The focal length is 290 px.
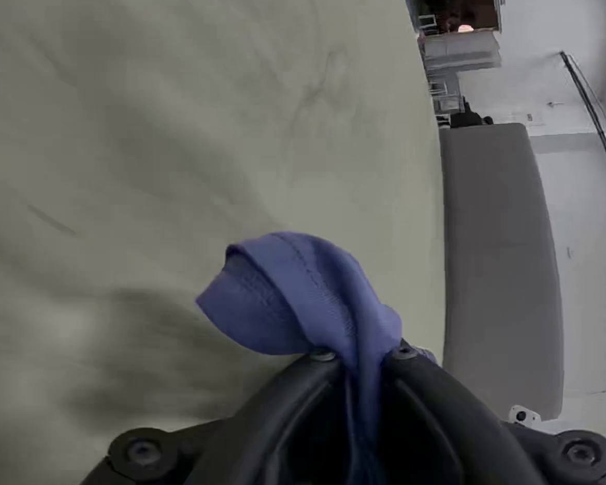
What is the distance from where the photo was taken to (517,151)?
114.5 centimetres

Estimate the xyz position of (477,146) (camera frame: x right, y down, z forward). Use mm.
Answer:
(889, -486, 1270)

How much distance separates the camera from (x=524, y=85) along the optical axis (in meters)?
5.376

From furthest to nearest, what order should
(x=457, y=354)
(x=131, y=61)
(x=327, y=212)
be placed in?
(x=457, y=354), (x=327, y=212), (x=131, y=61)

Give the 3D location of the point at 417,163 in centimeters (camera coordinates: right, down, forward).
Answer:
(32.1, -22.1, 77.0)

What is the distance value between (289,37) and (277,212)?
0.555ft

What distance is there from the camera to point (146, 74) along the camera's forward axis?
0.128m

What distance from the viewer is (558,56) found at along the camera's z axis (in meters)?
4.200

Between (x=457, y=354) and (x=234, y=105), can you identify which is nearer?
(x=234, y=105)

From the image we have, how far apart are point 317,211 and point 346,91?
0.611ft

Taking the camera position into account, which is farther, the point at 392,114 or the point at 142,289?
the point at 392,114

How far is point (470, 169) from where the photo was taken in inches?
49.28

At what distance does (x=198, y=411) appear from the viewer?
15.8 cm

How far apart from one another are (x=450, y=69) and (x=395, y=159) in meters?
6.554

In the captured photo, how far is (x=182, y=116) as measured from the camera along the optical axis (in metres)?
0.153

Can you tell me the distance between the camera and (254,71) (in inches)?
7.93

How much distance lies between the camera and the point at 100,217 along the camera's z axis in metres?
0.120

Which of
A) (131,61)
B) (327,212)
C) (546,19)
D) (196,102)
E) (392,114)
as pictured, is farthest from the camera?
(546,19)

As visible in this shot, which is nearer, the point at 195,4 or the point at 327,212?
the point at 195,4

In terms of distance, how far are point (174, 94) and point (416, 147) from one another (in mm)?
767

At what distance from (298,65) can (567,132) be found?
8.499 meters

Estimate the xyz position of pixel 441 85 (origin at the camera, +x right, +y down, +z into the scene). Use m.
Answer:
(2.846, -3.303, 5.119)

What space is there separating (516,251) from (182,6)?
1.305m
